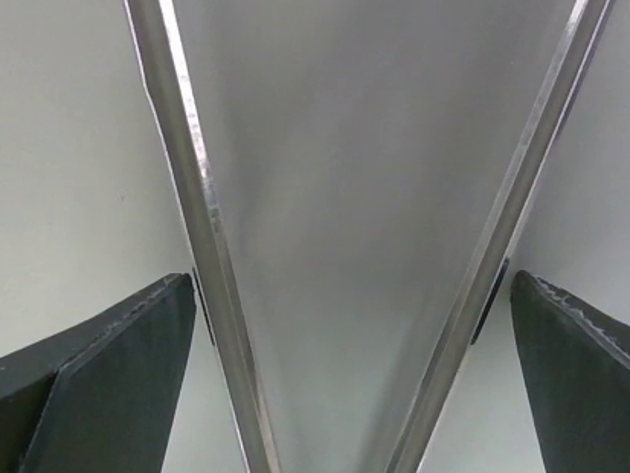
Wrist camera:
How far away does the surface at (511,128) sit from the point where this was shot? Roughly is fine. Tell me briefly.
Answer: Looks like 139 mm.
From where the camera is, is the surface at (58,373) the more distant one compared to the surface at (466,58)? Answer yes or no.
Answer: no
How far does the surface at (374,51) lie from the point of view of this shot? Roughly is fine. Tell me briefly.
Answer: Maybe 139 mm.
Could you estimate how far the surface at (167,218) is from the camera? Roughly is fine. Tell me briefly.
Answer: Estimated at 158 mm.
